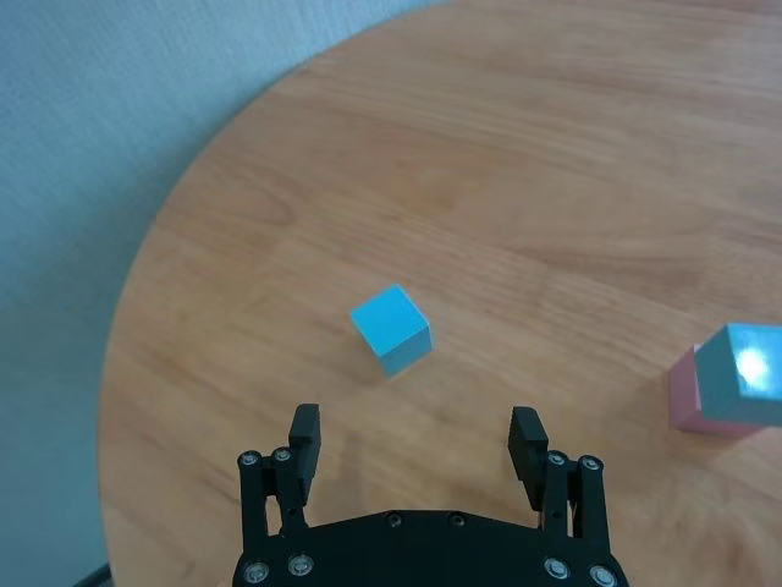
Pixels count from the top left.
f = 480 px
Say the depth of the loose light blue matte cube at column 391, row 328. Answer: 24.0 centimetres
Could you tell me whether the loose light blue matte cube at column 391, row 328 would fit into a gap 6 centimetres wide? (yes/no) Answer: yes
